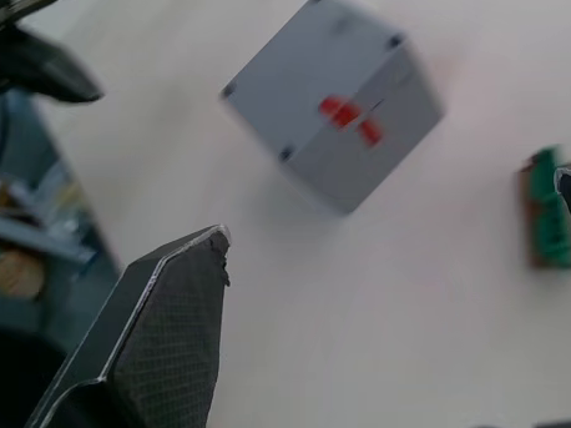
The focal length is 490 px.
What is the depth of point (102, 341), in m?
0.065
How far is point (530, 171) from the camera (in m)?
0.203
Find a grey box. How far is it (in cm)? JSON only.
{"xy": [334, 66], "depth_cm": 21.1}
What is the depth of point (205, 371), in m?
0.082
